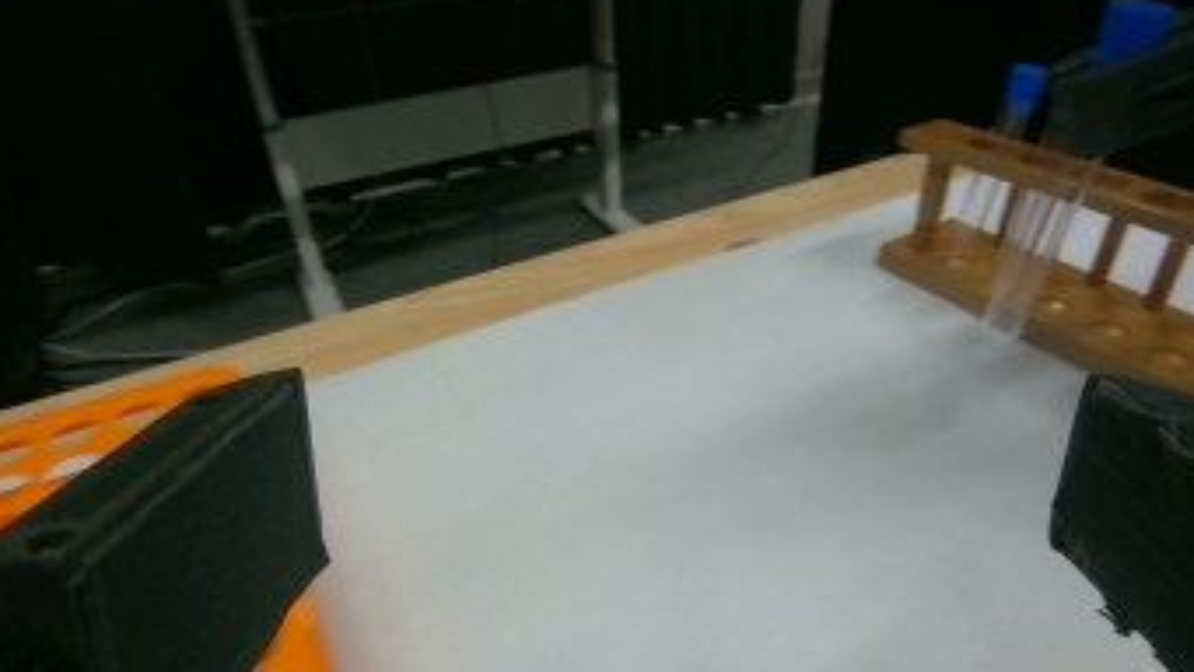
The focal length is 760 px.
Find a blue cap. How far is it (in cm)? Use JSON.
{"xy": [1136, 19], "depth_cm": 21.5}
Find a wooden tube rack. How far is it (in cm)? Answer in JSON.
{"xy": [1104, 327], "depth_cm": 38.6}
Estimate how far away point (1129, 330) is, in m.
0.379
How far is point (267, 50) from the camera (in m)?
1.682
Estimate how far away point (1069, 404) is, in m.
0.358
